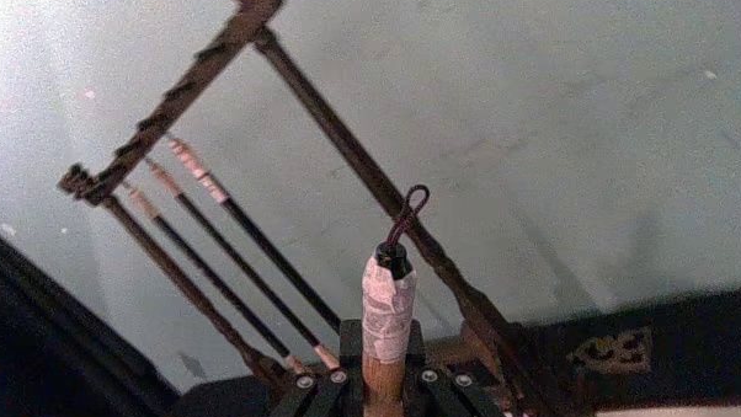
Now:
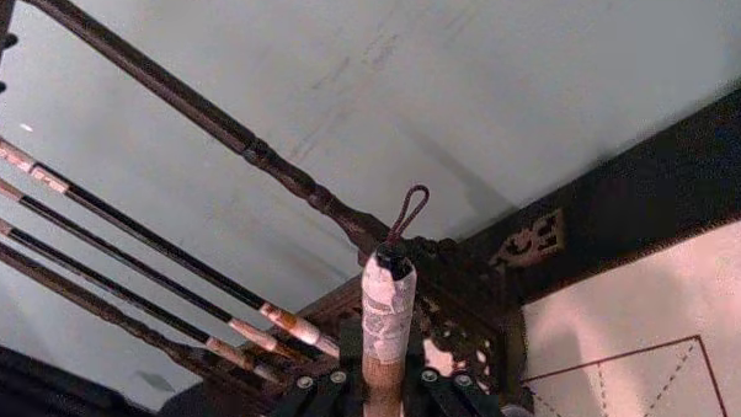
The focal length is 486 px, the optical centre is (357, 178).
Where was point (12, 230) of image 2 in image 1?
[158, 217]
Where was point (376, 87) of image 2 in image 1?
[501, 170]
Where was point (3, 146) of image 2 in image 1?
[186, 152]
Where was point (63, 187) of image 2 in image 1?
[222, 198]
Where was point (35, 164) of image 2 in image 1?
[206, 173]
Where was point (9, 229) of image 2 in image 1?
[155, 215]
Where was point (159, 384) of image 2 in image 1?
[194, 368]
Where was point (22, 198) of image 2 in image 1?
[179, 195]
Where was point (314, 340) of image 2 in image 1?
hidden
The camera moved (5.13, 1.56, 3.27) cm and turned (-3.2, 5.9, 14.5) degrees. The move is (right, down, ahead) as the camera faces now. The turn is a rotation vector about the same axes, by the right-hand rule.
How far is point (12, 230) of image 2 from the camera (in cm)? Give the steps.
Match in image 1: (158, 217)
Lens distortion: small
Without the rotation = (158, 217) rotated by (3.2, -5.9, -14.5) degrees = (112, 248)
Shift in x = 112 - 12 = 100 px
Pixels from centre = 112 - 357 = -245 px
Depth = (focal length * move right - pixels from centre * move ahead) / shift = (486 * 5.13 - (-245) * 3.27) / 100 = (2493.18 - (-801.15)) / 100 = 3294.33 / 100 = 32.9 cm
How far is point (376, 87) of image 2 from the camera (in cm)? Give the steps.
Match in image 1: (501, 170)
Lens distortion: small
Without the rotation = (501, 170) rotated by (3.2, -5.9, -14.5) degrees = (439, 115)
Shift in x = 439 - 376 = 63 px
Pixels from centre = 439 - 357 = 82 px
Depth = (focal length * move right - pixels from centre * move ahead) / shift = (486 * 5.13 - 82 * 3.27) / 63 = (2493.18 - 268.14) / 63 = 2225.04 / 63 = 35.3 cm
